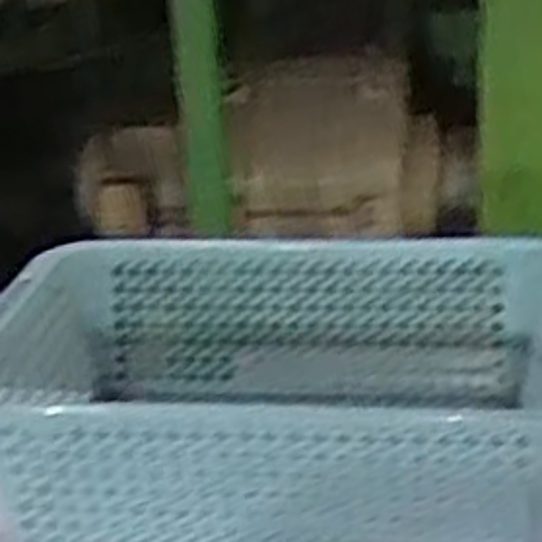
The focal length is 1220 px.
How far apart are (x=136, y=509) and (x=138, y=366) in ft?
0.769

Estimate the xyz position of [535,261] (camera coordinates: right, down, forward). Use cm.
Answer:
(18.7, -0.6, 87.0)

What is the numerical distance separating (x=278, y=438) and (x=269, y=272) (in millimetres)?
269

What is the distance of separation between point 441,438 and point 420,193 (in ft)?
4.930

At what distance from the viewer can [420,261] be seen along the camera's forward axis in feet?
2.966

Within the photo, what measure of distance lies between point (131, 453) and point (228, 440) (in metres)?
0.056

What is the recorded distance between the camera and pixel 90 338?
2.955ft

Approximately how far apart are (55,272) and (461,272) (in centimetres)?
29.6

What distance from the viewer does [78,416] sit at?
0.671 m

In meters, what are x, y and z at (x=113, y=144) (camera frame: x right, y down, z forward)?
(-0.259, -0.207, 2.026)

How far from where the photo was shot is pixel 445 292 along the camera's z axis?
906 mm

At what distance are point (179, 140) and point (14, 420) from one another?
151.7 cm

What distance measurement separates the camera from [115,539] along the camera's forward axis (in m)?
0.709

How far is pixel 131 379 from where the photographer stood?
3.024 feet

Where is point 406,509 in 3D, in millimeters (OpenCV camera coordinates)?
(78, 136, 690)

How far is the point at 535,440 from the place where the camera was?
640mm

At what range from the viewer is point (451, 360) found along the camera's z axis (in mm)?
902

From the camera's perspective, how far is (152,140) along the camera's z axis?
211.9 centimetres
